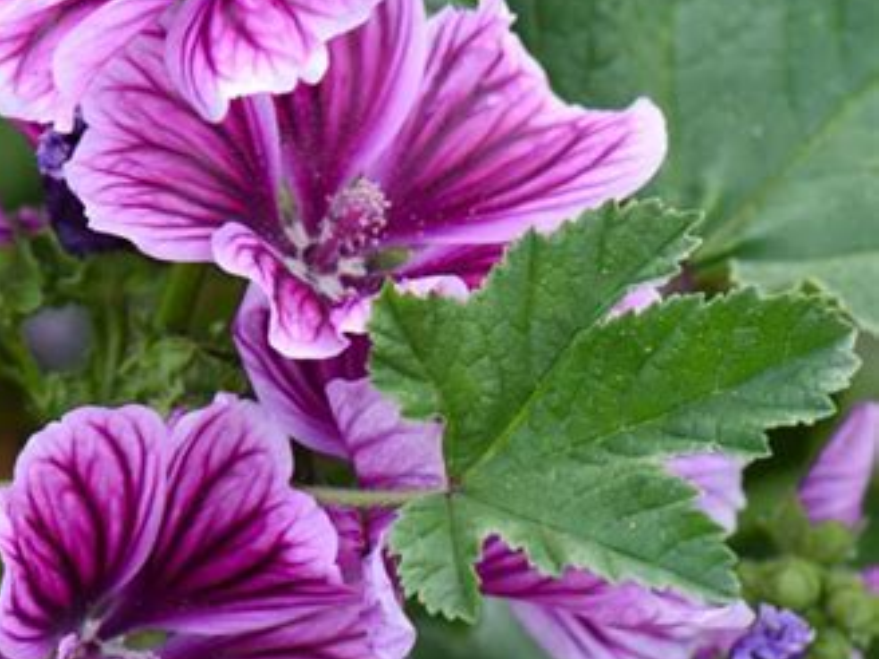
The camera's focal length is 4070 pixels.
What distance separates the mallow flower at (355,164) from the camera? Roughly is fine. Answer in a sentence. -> That's 42 cm.
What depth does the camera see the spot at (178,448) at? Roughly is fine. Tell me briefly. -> Estimated at 40 cm.
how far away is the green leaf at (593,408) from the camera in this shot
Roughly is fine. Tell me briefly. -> Close to 40 cm.
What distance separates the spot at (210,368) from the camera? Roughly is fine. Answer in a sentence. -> It's roughly 41 cm from the lens.
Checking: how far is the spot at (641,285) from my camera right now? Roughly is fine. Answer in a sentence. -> I'd say 40 cm.
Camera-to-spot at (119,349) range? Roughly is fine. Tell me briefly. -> Maybe 42 cm.
